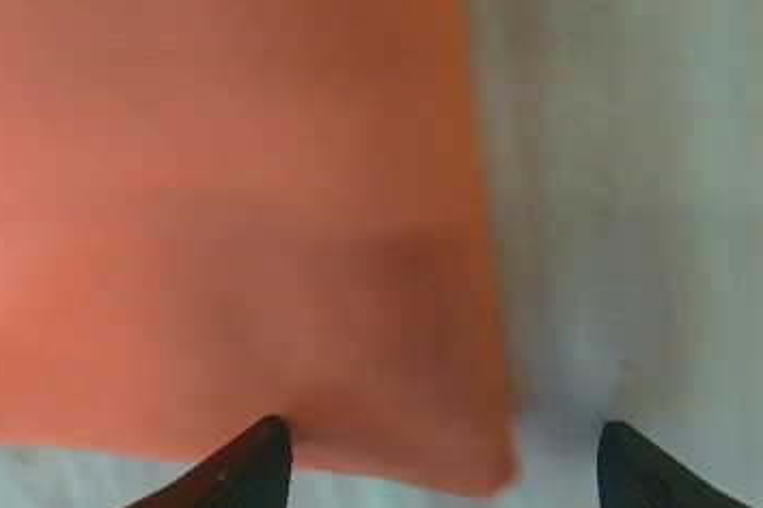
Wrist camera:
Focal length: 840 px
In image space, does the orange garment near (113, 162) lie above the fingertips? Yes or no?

Yes.

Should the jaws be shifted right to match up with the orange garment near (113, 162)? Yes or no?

No.

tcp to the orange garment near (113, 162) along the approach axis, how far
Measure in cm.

3.2

